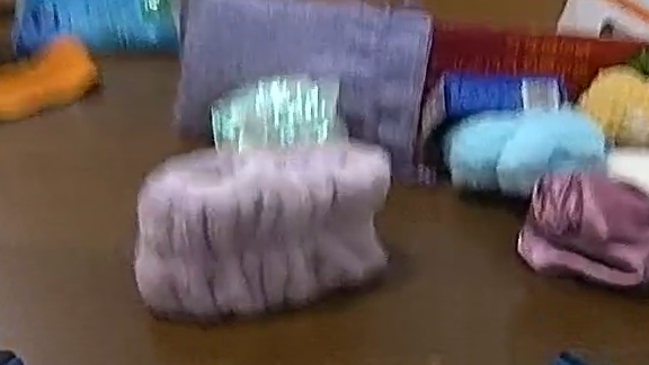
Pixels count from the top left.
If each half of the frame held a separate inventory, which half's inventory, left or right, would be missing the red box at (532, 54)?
left
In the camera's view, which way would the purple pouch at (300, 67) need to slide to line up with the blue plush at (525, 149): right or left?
right
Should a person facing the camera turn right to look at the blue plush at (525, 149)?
no
